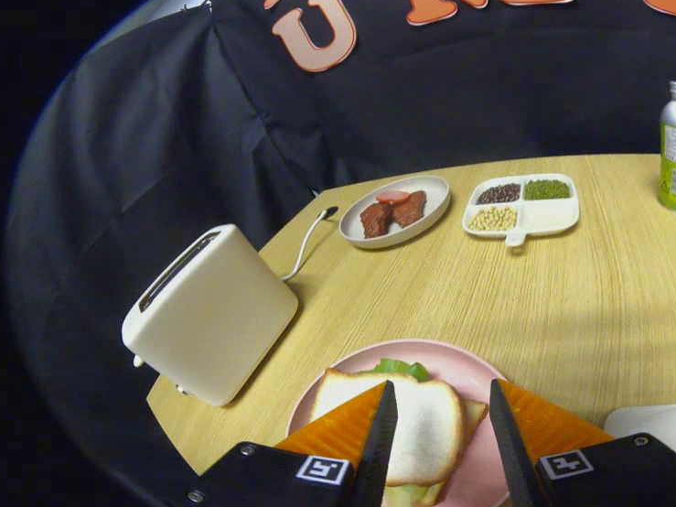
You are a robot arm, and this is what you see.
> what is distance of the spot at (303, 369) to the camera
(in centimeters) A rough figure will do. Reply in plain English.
I'd say 33 centimeters.
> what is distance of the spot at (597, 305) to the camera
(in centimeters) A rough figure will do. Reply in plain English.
I'd say 18 centimeters.
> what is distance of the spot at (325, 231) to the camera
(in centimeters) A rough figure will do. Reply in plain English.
I'd say 62 centimeters.
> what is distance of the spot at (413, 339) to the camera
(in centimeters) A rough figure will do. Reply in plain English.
I'd say 24 centimeters.
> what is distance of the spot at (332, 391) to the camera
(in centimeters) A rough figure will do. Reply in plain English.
I'd say 22 centimeters.
